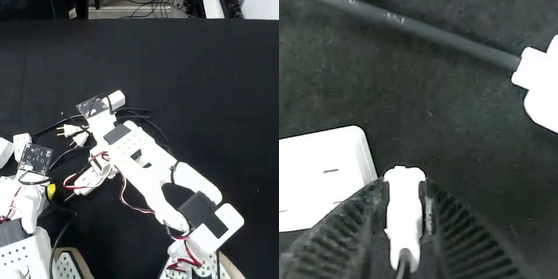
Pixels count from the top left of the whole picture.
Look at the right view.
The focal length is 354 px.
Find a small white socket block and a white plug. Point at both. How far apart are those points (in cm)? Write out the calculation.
Small white socket block: at (294, 177), depth ≈ 12.4 cm
White plug: at (403, 216), depth ≈ 11.7 cm
Gap in the image plane ≈ 4.0 cm
Depth gap = 12.4 − 11.7 = 0.7 cm
Total distance = √(gap in the image plane² + depth gap²) = √(4.0² + 0.7²) = 4.1 cm
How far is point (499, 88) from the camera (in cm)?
11.7
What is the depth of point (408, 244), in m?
0.11
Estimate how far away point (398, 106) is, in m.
0.12
